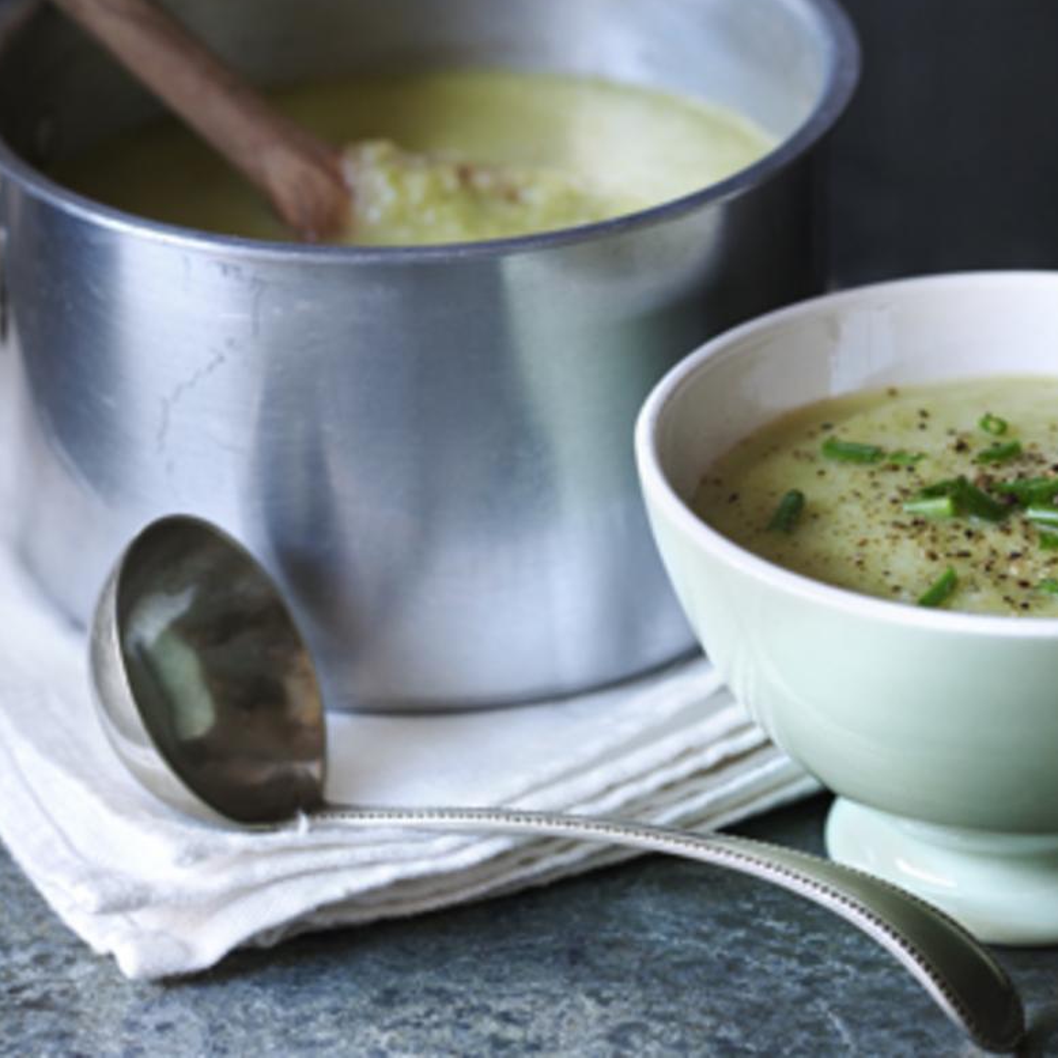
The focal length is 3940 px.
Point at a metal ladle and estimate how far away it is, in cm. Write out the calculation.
Pixel: (267, 754)
Edges: (97, 637), (1017, 996)
Size in pixels = √((1017 − 97)² + (996 − 637)²) = 988 px
True size ≈ 18.1 cm
Depth = focal length × true size ÷ size in pixels = 3940 × 18.1 ÷ 988 = 72.2 cm
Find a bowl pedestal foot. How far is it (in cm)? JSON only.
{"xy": [1034, 873], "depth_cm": 69.3}
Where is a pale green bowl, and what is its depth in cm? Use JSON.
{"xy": [1021, 696], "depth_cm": 64.4}
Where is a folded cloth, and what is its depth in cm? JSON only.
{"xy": [33, 692], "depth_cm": 76.2}
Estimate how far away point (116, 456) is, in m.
0.76
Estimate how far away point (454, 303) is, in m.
0.71
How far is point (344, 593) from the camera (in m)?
0.75
